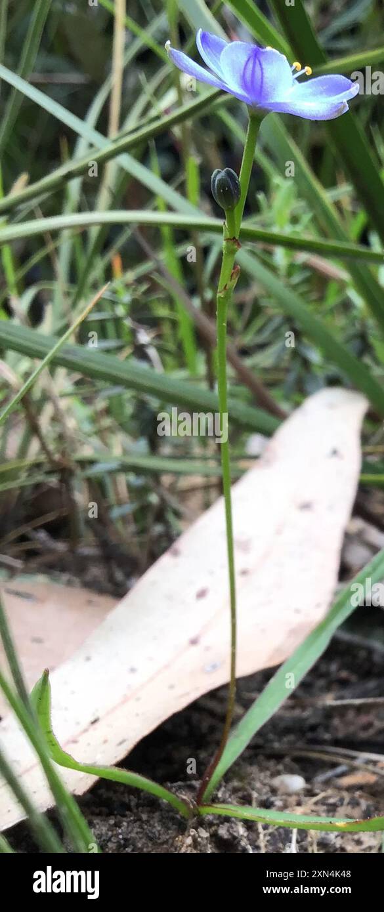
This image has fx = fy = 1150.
Q1. What's the camera depth reading for the purple petal at (309, 109)? [centimeters] A rough figure will do.
A1. around 12 centimetres

Q2. Longest visible extent of the blue flower at (266, 79)? [centimeters] A rough figure will do.
A2. around 2 centimetres

Q3. Longest visible extent of the flower stem at (224, 446)? [centimeters] A rough figure will do.
A3. around 7 centimetres

Q4. Let me know the depth of the flower stem at (224, 446). [centimeters] A rough figure will do.
A4. around 13 centimetres

